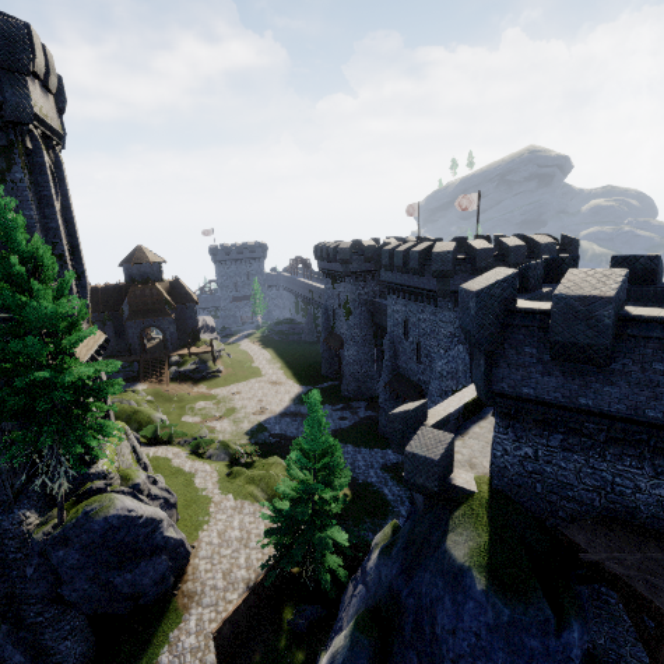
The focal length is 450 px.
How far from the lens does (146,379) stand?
54.9 m

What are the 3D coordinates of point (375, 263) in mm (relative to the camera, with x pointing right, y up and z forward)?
(3760, 5834, 39788)

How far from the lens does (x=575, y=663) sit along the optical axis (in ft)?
35.6

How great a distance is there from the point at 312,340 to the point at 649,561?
231 ft

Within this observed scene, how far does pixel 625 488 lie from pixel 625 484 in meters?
0.13

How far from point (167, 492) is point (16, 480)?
25.4 ft

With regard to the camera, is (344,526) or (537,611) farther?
(344,526)

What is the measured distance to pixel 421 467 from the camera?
51.4ft

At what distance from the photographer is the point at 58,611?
1929 cm

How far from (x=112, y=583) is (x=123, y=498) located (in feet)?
13.0

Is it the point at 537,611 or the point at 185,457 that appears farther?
the point at 185,457

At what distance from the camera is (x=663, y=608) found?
932 cm

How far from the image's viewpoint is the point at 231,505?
27820mm

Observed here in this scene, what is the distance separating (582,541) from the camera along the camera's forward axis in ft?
37.6

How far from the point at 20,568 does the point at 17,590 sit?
1055 mm

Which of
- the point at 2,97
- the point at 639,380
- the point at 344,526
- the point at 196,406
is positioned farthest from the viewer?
the point at 196,406

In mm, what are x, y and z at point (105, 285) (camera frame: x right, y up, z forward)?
(-30975, 6076, 61038)

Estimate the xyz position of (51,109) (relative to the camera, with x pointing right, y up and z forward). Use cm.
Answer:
(-1428, 1118, 2326)

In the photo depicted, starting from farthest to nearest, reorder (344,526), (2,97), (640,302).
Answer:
(344,526) > (2,97) > (640,302)

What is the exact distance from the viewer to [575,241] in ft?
107

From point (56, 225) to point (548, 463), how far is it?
23.1 m

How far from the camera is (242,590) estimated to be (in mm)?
22048

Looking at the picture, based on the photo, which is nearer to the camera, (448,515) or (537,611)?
(537,611)
